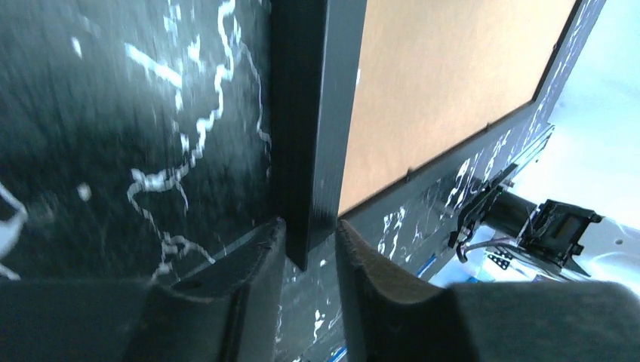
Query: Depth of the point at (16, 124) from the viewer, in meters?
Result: 0.075 m
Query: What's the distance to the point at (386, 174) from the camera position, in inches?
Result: 7.5 in
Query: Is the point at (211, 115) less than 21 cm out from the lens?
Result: yes
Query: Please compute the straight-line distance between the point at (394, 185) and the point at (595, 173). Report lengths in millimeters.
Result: 659 mm
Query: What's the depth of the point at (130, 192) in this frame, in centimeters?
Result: 10.2 cm
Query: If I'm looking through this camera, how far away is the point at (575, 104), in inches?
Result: 24.0 in
